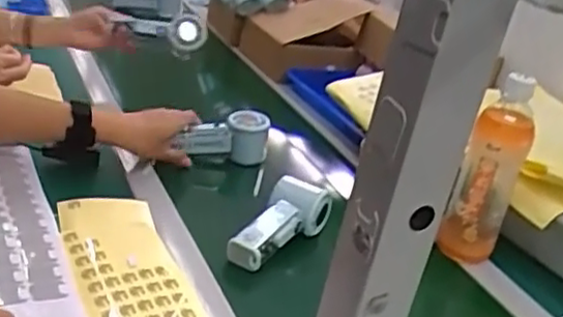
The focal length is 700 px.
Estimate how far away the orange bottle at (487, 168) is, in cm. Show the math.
Edges: (523, 74), (461, 260)
True size ≈ 22.0 cm
Apparent size = √((523 − 461)² + (260 − 74)²) = 196 px
Depth = focal length × true size ÷ apparent size = 700 × 22.0 ÷ 196 = 78.6 cm
